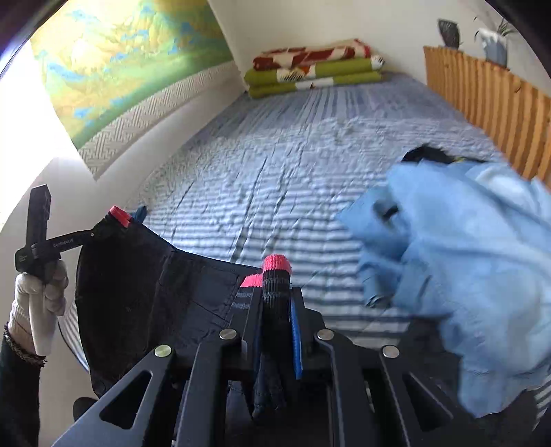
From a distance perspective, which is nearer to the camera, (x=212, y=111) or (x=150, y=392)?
(x=150, y=392)

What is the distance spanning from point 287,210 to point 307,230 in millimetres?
68

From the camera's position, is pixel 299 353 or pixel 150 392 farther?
pixel 299 353

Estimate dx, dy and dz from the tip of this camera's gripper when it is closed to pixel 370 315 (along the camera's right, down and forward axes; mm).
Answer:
(119, 65, 115)

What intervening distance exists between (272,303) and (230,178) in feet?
1.704

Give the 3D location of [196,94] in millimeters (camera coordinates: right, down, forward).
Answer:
(-500, -882, 1038)

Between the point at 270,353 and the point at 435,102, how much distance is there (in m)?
1.077

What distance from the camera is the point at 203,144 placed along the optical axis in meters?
0.882

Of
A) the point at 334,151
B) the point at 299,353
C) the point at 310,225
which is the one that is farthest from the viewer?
the point at 334,151

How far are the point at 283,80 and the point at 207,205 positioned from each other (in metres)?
1.077

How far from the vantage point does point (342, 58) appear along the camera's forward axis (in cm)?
89.0

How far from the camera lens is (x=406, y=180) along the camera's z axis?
0.820 feet

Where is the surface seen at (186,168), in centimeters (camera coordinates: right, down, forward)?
(-35.4, -26.8, 75.4)

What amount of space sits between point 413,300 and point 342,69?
129.6 centimetres

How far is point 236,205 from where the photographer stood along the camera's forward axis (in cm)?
47.8

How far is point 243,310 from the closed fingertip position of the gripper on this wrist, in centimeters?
4.1

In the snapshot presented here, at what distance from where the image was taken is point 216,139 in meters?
0.874

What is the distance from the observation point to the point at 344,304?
26.5cm

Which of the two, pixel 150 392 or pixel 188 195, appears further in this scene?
pixel 188 195

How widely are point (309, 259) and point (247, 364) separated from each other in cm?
27.0

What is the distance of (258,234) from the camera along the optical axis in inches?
15.54

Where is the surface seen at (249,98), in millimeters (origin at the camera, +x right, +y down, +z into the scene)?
(-200, -1012, 1314)

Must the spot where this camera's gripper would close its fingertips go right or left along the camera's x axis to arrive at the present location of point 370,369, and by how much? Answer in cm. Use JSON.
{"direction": "right", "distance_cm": 3.2}

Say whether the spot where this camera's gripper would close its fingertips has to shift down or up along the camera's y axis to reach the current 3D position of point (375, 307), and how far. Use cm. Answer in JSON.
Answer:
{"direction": "down", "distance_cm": 5.6}

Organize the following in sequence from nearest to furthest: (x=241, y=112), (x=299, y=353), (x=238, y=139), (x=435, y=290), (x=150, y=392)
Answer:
(x=150, y=392)
(x=299, y=353)
(x=435, y=290)
(x=238, y=139)
(x=241, y=112)

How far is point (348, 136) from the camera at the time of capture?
53.2 cm

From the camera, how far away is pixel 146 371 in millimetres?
49
